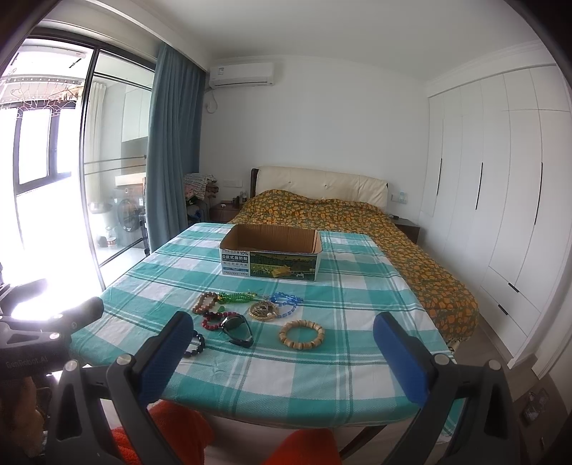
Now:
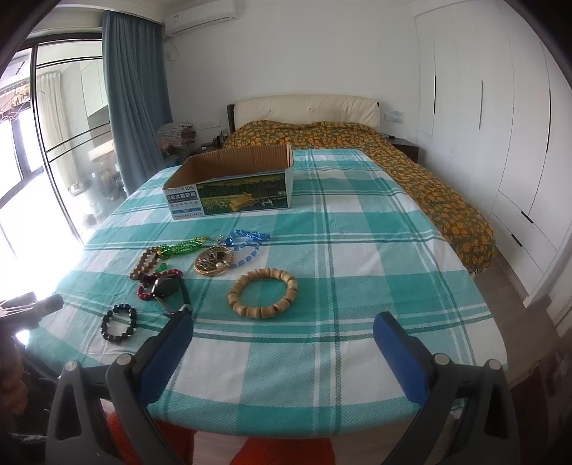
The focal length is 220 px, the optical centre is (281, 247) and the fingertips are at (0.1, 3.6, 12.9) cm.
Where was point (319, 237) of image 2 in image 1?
[336, 304]
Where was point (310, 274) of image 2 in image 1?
[331, 326]
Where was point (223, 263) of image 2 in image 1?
[273, 313]
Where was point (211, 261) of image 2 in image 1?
[263, 311]
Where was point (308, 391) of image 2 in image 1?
[332, 391]
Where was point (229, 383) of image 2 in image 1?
[282, 385]
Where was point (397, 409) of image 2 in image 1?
[387, 404]
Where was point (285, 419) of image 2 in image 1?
[319, 406]
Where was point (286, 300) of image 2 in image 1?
[319, 340]
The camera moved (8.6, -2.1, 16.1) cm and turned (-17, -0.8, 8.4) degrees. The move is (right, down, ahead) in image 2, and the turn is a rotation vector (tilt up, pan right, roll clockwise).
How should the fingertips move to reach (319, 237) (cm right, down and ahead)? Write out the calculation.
In image 1: (336, 304)
Lens distortion: too large to triangulate
Depth by eye: about 37.2 cm
Right of the camera = (x - centre x) * depth / focal length = (319 - 281) * 37.2 / 220 = 6.4 cm
Down from the camera = (y - centre y) * depth / focal length = (237 - 247) * 37.2 / 220 = -1.7 cm
From the fingertips = (right, down, depth) - fingertips = (6.4, -1.7, 37.2) - (0.1, 3.6, 12.9) = (6.3, -5.3, 24.3) cm
Between the fingers? no
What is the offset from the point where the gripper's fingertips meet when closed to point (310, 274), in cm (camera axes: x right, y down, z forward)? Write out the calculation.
In image 1: (331, 326)
Lens distortion: too large to triangulate
Depth by eye: about 30.9 cm
Right of the camera = (x - centre x) * depth / focal length = (310 - 281) * 30.9 / 220 = 4.1 cm
Down from the camera = (y - centre y) * depth / focal length = (274 - 247) * 30.9 / 220 = 3.8 cm
From the fingertips = (right, down, depth) - fingertips = (4.1, 3.8, 30.9) - (0.1, 3.6, 12.9) = (4.0, 0.2, 18.0) cm
Between the fingers? no
